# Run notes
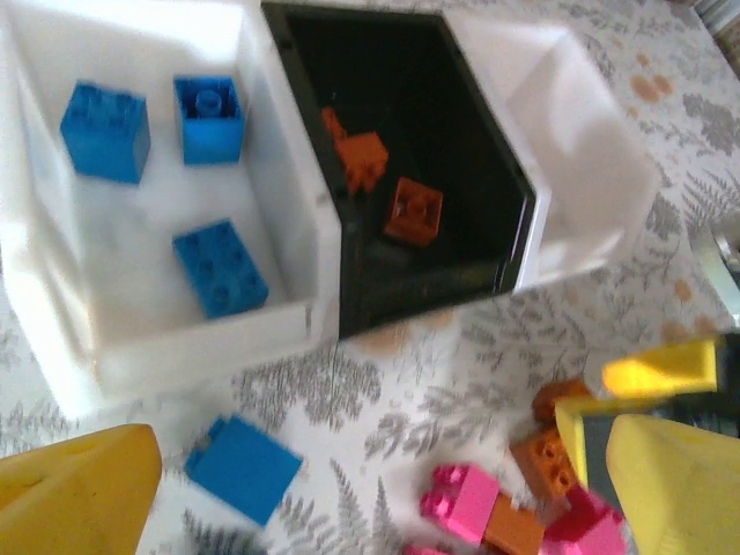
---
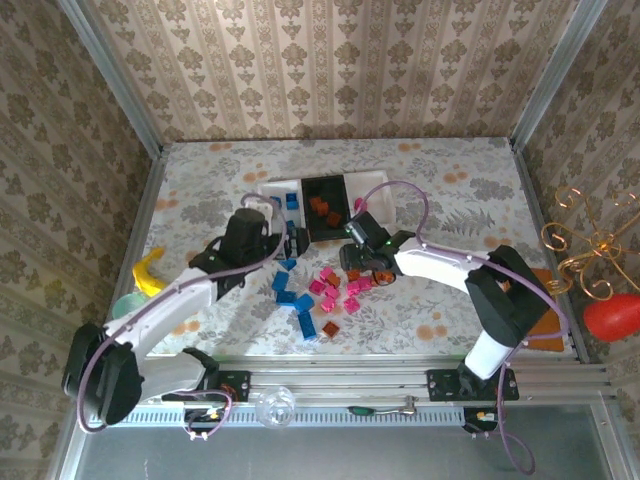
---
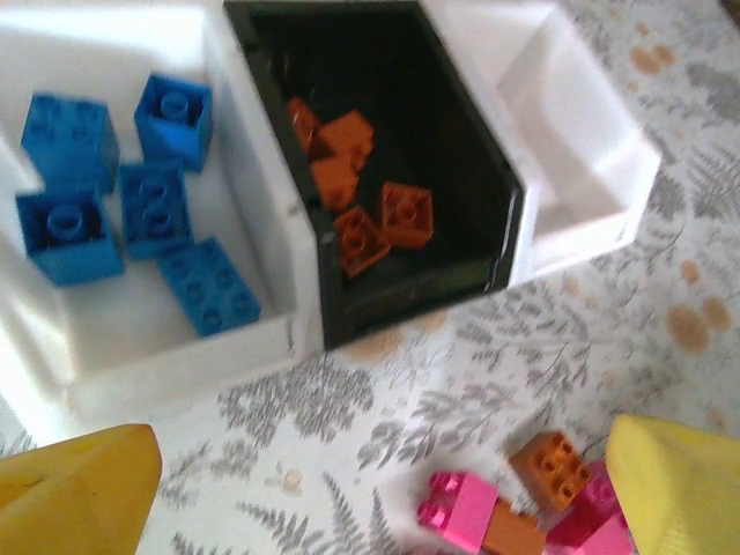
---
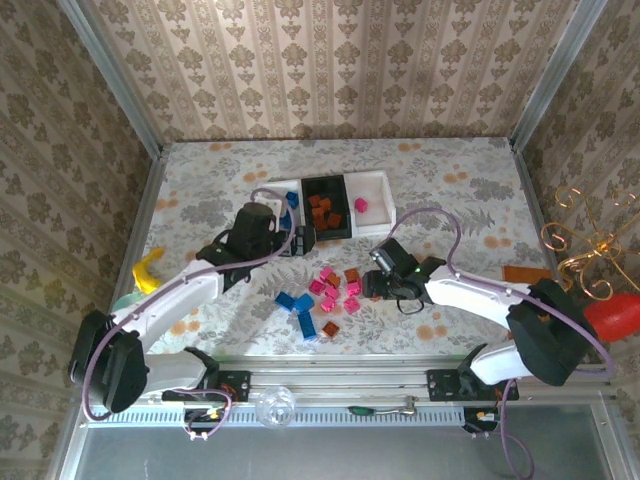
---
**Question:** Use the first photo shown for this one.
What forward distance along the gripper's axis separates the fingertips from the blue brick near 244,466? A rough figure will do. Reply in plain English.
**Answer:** Estimated 3 in.

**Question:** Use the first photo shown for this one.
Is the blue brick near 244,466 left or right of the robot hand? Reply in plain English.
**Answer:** Hmm, left.

